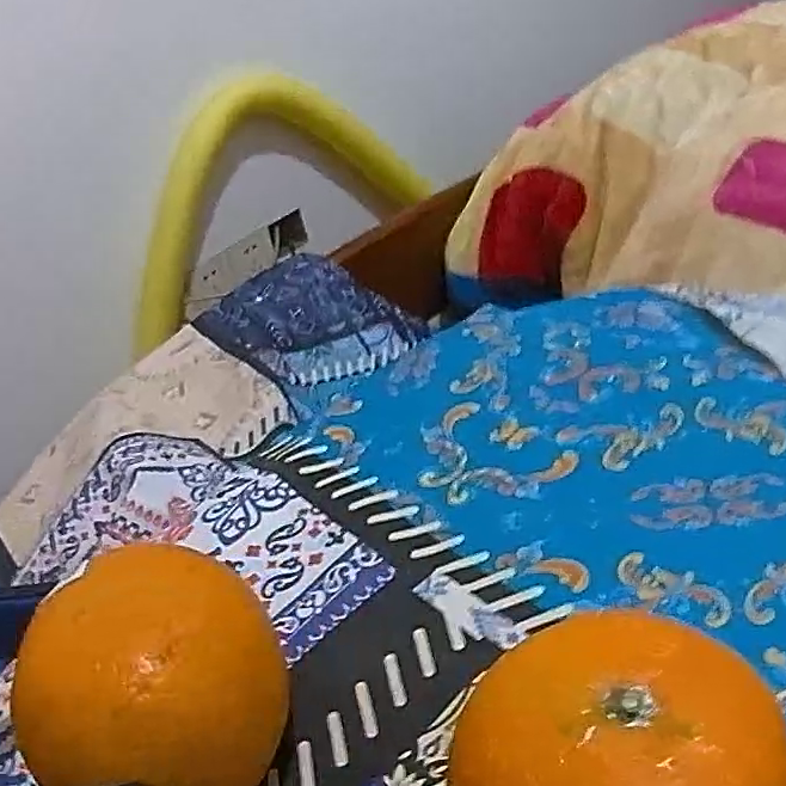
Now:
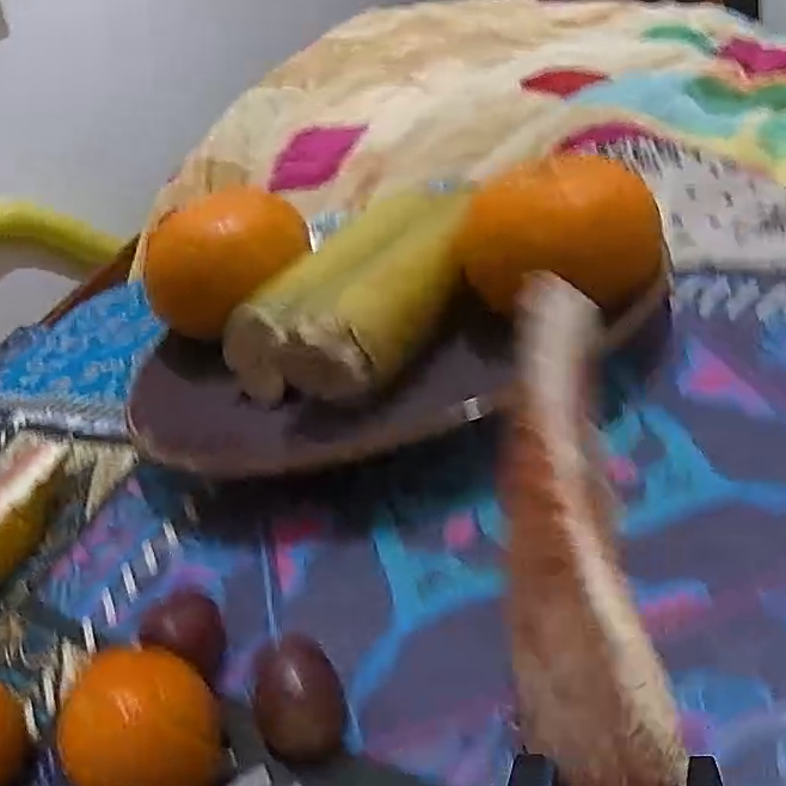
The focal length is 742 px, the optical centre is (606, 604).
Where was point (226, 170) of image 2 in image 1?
[627, 143]
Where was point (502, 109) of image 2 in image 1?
out of view
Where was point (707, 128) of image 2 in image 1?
out of view
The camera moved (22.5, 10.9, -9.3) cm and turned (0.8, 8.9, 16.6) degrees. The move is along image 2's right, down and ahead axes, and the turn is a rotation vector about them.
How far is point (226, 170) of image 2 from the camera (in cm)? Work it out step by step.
Match in image 1: (627, 143)
Lens distortion: too large to triangulate
Estimated depth ≈ 58.2 cm
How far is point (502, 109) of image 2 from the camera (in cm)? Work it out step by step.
Match in image 1: out of view, so can't triangulate
Estimated depth ≈ 49.0 cm
